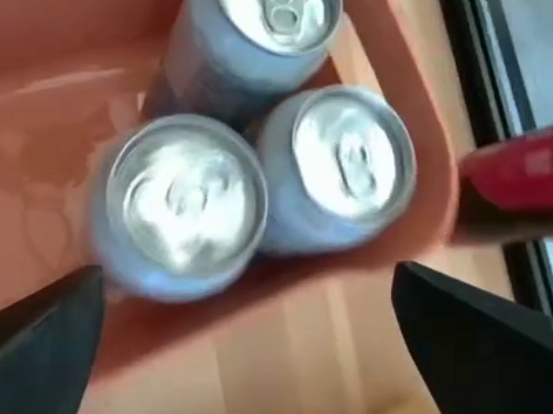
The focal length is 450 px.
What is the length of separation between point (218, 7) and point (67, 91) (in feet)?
0.437

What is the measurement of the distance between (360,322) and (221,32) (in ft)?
0.700

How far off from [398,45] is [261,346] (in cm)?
18.3

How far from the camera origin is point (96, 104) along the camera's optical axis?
0.848ft

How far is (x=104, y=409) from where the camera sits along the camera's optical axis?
231 mm

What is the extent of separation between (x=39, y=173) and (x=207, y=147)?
13.9 centimetres

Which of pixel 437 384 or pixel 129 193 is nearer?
pixel 437 384

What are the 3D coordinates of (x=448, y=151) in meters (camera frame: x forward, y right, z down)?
(0.203, 0.072, -0.024)

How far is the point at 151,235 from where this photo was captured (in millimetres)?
140

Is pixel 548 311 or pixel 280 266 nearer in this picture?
pixel 280 266

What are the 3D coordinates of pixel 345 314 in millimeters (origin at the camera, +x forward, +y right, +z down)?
(304, 44, 72)

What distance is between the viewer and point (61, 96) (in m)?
0.251

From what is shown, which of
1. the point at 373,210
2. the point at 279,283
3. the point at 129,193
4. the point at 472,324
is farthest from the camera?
the point at 279,283

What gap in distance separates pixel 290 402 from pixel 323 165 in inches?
6.79

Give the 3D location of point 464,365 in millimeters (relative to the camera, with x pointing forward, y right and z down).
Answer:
(89, 35, 30)

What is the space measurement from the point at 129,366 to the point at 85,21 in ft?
0.586

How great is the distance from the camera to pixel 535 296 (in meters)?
0.357

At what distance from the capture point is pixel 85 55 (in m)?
0.254

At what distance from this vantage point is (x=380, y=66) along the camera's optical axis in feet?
0.721

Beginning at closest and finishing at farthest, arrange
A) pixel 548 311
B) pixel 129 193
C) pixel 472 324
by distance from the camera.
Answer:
pixel 472 324, pixel 129 193, pixel 548 311

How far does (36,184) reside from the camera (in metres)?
0.236

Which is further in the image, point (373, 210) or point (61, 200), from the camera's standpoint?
point (61, 200)

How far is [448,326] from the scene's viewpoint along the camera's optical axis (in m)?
0.093
